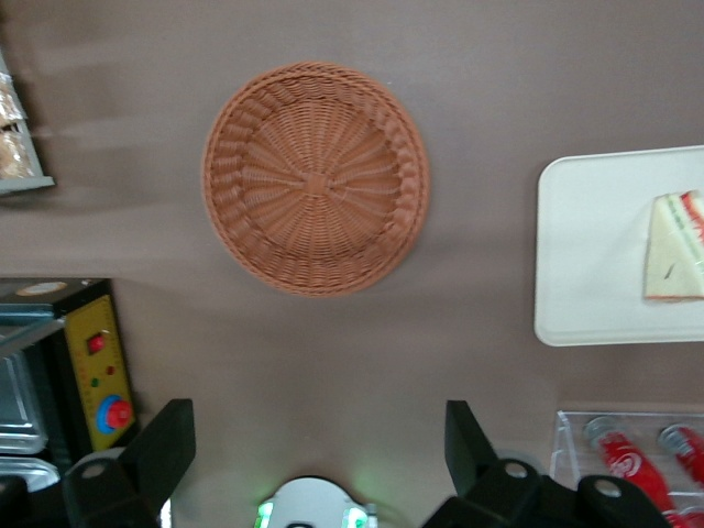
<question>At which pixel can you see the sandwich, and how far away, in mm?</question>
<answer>674,249, 565 mm</answer>
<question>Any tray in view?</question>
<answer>Yes</answer>
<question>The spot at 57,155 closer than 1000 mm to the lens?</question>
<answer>Yes</answer>
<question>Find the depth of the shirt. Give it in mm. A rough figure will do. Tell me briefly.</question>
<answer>No shirt in view, so I can't say.</answer>
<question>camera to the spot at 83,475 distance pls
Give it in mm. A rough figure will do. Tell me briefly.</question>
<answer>102 mm.</answer>
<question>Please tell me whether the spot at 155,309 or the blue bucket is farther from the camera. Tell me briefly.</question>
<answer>The camera can't see the blue bucket from here.</answer>
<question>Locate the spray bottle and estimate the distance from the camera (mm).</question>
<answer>There isn't a spray bottle in this view.</answer>
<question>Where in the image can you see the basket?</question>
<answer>317,178</answer>
